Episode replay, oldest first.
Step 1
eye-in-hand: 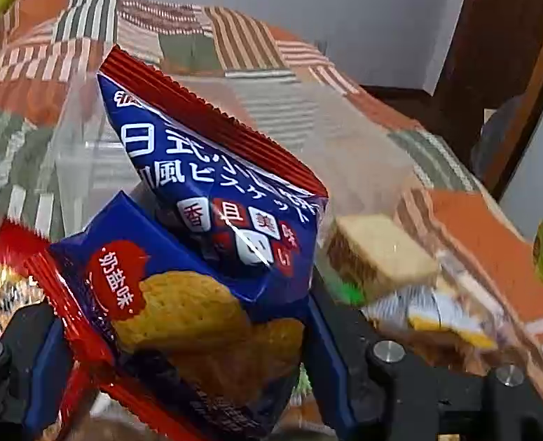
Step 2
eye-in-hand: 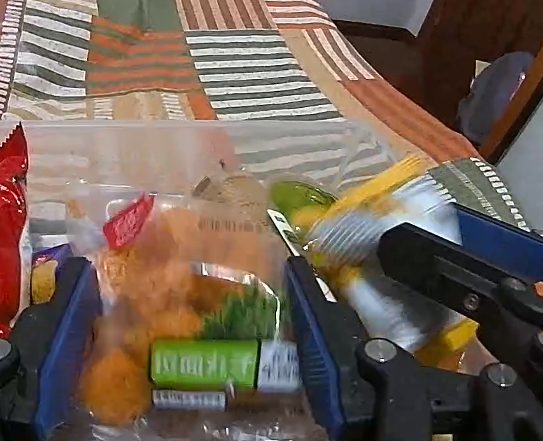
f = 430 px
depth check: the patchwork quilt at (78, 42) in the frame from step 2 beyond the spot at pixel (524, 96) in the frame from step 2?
no
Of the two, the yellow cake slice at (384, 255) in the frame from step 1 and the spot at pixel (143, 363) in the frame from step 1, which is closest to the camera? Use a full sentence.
When the yellow cake slice at (384, 255) in the frame from step 1 and the spot at pixel (143, 363) in the frame from step 1 are compared by distance to the camera, the closer is the spot at pixel (143, 363) in the frame from step 1.
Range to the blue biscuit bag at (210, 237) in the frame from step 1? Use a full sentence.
The distance from the camera to the blue biscuit bag at (210, 237) in the frame from step 1 is 87 mm.
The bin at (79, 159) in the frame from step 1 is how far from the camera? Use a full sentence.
The distance between the lens and the bin at (79, 159) in the frame from step 1 is 239 mm.
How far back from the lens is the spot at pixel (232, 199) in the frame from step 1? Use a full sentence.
The spot at pixel (232, 199) in the frame from step 1 lies at roughly 91 mm from the camera.
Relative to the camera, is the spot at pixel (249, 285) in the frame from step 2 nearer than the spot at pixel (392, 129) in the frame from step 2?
yes
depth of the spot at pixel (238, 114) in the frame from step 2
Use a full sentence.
The spot at pixel (238, 114) in the frame from step 2 appears at a camera distance of 391 mm.
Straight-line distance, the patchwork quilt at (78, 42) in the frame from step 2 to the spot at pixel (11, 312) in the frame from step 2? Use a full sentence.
Measured point to point, the patchwork quilt at (78, 42) in the frame from step 2 and the spot at pixel (11, 312) in the frame from step 2 are 363 mm apart.
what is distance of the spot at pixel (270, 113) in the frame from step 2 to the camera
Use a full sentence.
The spot at pixel (270, 113) in the frame from step 2 lies at roughly 400 mm from the camera.
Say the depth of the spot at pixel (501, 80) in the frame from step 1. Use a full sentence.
Along the camera's viewing axis, the spot at pixel (501, 80) in the frame from step 1 is 1944 mm out.
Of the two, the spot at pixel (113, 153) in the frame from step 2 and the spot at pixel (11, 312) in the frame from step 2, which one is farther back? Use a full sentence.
Between the spot at pixel (11, 312) in the frame from step 2 and the spot at pixel (113, 153) in the frame from step 2, the one that lies farther from the camera is the spot at pixel (113, 153) in the frame from step 2.
